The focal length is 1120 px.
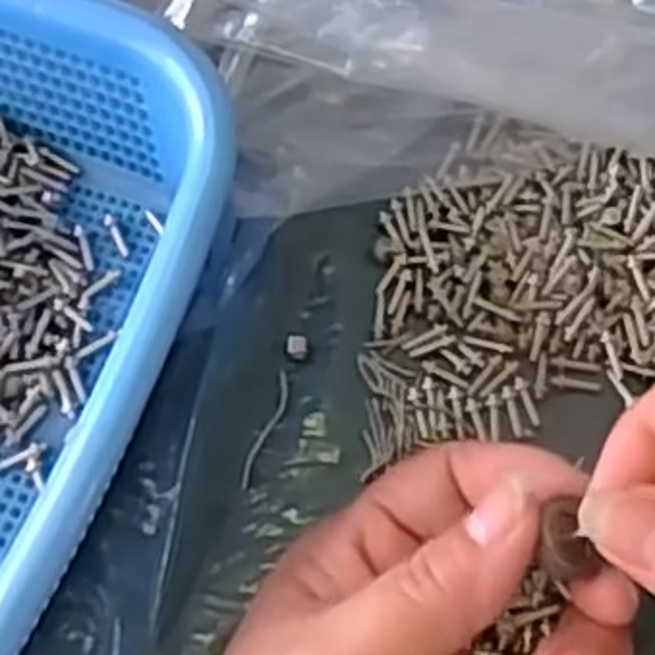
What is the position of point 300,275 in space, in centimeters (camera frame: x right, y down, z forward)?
(-0.8, -1.6, 34.5)

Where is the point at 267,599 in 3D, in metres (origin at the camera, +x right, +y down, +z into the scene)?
(-0.014, 0.064, 0.277)

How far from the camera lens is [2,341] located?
1.108 ft

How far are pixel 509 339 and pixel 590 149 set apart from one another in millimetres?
69

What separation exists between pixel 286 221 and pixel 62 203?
0.074 metres

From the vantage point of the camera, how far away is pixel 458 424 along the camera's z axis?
32.8cm

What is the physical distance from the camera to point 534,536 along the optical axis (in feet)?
0.811

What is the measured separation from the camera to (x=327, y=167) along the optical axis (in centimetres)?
34.7

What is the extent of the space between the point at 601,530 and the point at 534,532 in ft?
0.056

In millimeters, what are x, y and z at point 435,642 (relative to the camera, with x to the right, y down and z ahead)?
(23, 66, 245)

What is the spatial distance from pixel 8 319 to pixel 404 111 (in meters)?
0.137

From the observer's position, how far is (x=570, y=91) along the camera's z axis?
0.343 m

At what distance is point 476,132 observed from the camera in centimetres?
36.1

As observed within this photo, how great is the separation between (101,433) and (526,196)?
15.5cm

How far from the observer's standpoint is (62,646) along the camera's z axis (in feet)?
1.046

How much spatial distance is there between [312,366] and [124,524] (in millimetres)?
69

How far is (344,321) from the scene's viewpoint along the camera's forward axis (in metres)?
0.347

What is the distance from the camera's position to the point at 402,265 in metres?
0.347
